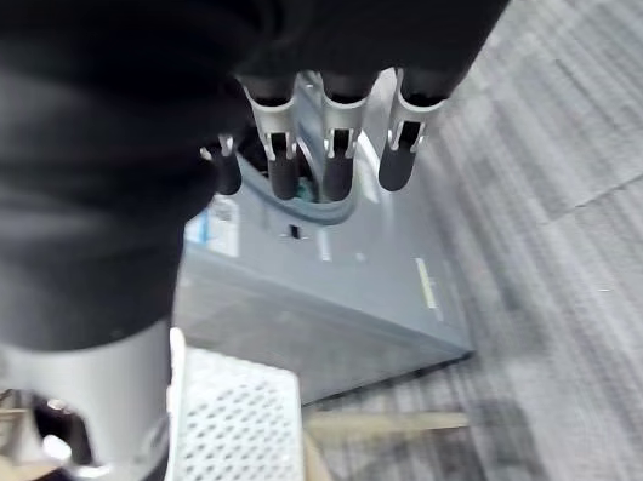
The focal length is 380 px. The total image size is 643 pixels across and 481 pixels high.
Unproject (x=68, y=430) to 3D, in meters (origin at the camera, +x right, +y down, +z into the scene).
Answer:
(-0.051, 0.039, 0.076)

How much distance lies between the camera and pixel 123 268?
61mm

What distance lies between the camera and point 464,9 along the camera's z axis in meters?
0.071

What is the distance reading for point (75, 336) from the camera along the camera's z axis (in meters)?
0.063

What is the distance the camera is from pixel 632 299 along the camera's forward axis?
51.2 centimetres

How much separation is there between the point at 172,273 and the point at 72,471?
57 mm

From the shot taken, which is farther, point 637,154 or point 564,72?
point 564,72

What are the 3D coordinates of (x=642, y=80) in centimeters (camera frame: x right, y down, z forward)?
(52.4, -26.1, 62.9)

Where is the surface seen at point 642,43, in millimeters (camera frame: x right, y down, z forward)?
(546, -335, 659)

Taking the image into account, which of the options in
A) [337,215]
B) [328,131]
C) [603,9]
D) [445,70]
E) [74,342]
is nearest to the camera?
[74,342]

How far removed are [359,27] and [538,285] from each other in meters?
0.645

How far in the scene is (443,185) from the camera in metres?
0.825

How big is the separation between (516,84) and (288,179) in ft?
2.655

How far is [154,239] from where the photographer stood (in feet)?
0.202

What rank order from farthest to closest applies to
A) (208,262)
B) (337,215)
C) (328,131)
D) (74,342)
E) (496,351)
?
1. (496,351)
2. (337,215)
3. (208,262)
4. (328,131)
5. (74,342)

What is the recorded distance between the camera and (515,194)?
2.300 ft

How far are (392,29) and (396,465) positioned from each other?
0.730 metres

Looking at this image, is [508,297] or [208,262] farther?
[508,297]

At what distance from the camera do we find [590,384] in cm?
50.5

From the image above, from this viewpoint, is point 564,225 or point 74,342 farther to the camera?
point 564,225

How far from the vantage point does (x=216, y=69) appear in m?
0.059

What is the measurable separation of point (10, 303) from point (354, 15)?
7.1 cm

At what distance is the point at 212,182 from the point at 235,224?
281mm
